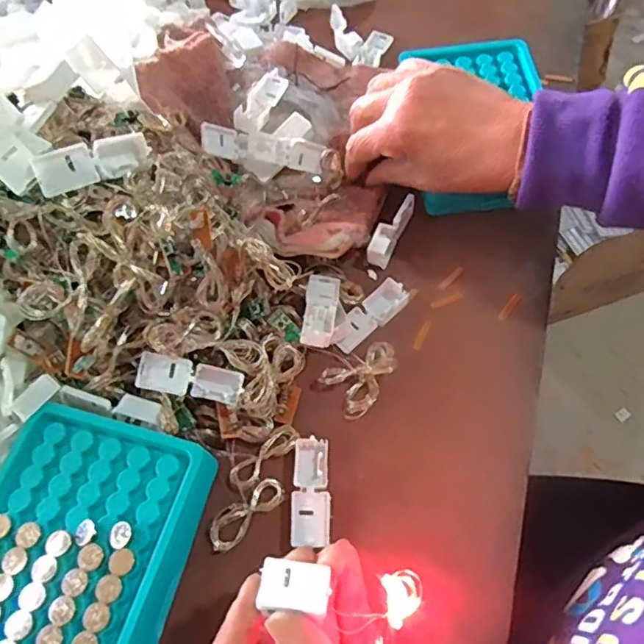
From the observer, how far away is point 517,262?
37.9 cm

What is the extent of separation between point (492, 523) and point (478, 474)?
26 mm

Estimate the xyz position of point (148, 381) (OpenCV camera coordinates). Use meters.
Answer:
(-0.093, 0.032, 0.304)

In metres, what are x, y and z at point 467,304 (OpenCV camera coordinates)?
(0.094, -0.011, 0.364)

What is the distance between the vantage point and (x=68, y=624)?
0.249 meters

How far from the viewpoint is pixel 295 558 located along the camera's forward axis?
0.757ft

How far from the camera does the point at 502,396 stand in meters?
0.335

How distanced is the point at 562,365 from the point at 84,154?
1.060 meters

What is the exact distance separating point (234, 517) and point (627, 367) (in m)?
1.076

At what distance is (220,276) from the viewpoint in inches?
12.32

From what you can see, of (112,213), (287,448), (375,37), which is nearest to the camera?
(112,213)

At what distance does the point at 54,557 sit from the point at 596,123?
344mm

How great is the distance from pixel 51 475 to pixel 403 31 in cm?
47.0

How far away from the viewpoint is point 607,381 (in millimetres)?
1128

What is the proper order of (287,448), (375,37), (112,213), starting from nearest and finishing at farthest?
(112,213)
(287,448)
(375,37)

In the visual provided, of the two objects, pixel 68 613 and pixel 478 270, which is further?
pixel 478 270

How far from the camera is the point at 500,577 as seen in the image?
0.286m

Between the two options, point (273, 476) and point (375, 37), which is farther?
point (375, 37)

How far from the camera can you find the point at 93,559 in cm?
26.0

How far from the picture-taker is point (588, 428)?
3.515ft

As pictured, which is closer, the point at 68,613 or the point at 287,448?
the point at 68,613

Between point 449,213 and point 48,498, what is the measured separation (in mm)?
300

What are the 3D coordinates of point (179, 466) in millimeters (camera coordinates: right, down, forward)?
(-72, 72, 284)
